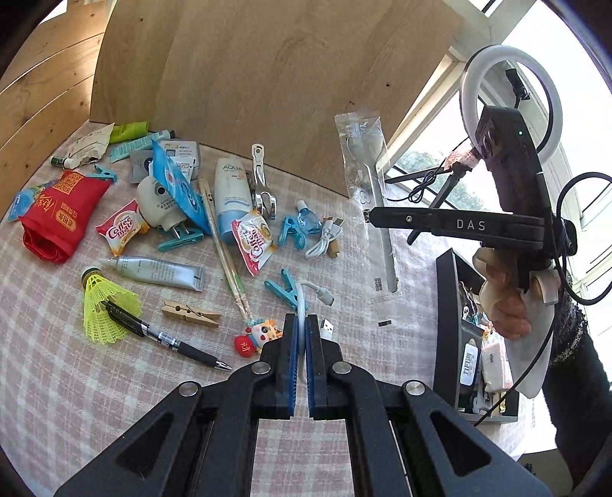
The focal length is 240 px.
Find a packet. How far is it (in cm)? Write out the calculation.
Position in the image: (251, 232)
Opposite edges: (244, 216), (264, 263)
Span in the image = sqrt((264 - 244)**2 + (263 - 216)**2) = 51 px
Physical span ~ 5.7 cm
Depth = focal length * physical span / span in the image = 240 * 5.7 / 51 = 26.8 cm
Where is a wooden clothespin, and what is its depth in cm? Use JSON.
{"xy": [173, 309], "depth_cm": 19.2}
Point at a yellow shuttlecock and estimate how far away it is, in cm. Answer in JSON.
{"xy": [107, 328], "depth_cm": 15.5}
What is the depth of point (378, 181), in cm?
19.6
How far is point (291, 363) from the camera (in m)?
0.079
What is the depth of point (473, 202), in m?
0.551
